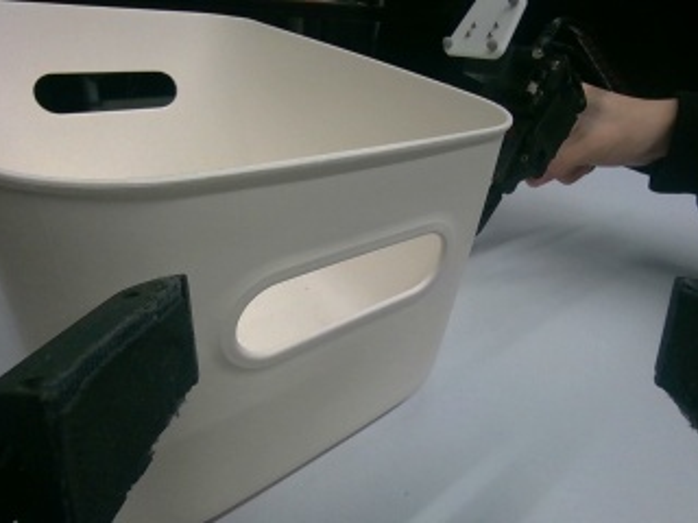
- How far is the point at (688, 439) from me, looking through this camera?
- Approximately 24.2 cm.
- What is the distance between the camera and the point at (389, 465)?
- Approximately 21.8 cm.
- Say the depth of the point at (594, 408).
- Approximately 25.6 cm.
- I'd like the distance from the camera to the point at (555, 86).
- Approximately 29.8 cm.
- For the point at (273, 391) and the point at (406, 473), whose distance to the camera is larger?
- The point at (406, 473).
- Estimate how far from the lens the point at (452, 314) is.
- Approximately 31.7 cm.
